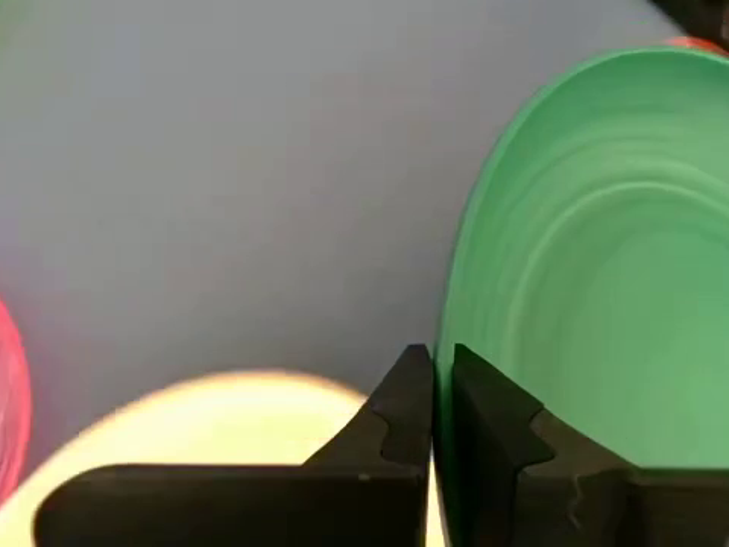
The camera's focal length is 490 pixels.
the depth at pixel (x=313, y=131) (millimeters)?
About 247 millimeters
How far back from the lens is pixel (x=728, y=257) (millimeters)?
About 155 millimeters
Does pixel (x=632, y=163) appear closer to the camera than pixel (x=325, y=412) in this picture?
Yep
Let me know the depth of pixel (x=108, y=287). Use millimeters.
About 197 millimeters
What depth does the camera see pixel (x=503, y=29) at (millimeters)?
About 313 millimeters
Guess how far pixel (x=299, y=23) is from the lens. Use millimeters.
About 259 millimeters
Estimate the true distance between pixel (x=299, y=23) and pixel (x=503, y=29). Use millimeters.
About 137 millimeters
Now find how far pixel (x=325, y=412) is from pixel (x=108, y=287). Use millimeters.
About 100 millimeters
